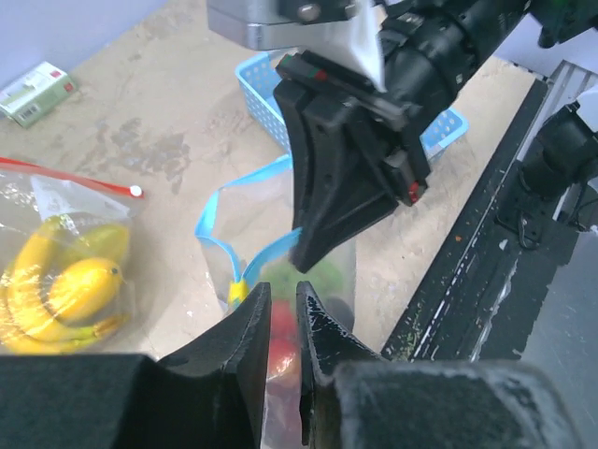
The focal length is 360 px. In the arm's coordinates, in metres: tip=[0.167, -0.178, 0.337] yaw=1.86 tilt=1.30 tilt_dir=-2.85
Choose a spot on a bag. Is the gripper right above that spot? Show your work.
Bag: at (65, 224)
Where the gripper would land: (291, 369)
Error right in the picture ≈ -0.246 m
Error up in the picture ≈ 0.135 m
Picture right, in the arm's axes = (cos(yaw), sin(yaw)) = (cos(1.86), sin(1.86)) = (-0.285, 0.958)
Picture up, in the arm's axes = (-sin(yaw), cos(yaw)) = (-0.958, -0.285)
Move = error right · picture right + error up · picture up = -0.246 · (-0.285, 0.958) + 0.135 · (-0.958, -0.285) = (-0.059, -0.274) m
Target = tip + move = (0.167, -0.178) + (-0.059, -0.274) = (0.108, -0.452) m
Distance to move = √((-0.059)² + (-0.274)²) = 0.280 m
Lined up (within 0.02 m)? 0.280 ≥ 0.02, so no
